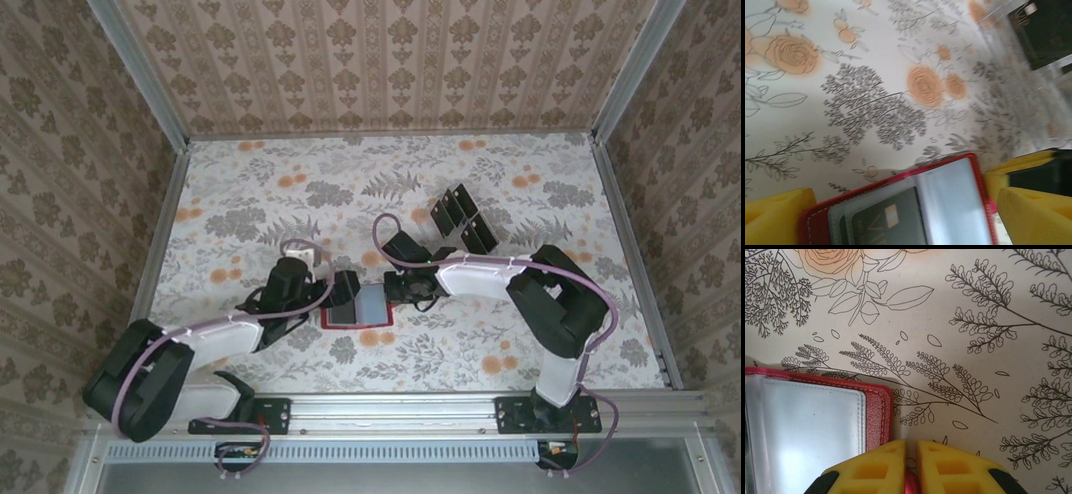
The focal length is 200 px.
Question: Looking at this photo, what's the depth of the spot at pixel (751,146)? Answer in cm. A rough figure will do.
Answer: Close to 10 cm.

Question: Tell me the distance between the camera and the spot at pixel (933,86). Answer in cm. A rough figure will do.
Answer: Around 19 cm.

Question: Is the spot at pixel (902,153) farther from the camera than the spot at pixel (889,24)? Return a boolean.
Answer: false

Question: Estimate how far from the lens the spot at pixel (944,92) is. Answer in cm. A rough figure will do.
Answer: Depth: 20 cm.

Question: Check: the spot at pixel (831,158) nearer than 6 cm to camera? Return a boolean.
Answer: false

Question: Checking: how far is the spot at pixel (1039,181) from my camera right now? Answer in cm. A rough figure will do.
Answer: It's roughly 14 cm from the lens.

Question: How far is the spot at pixel (751,146) to the spot at pixel (944,92)? Answer in cm. A rough figure will do.
Answer: Roughly 16 cm in a straight line.

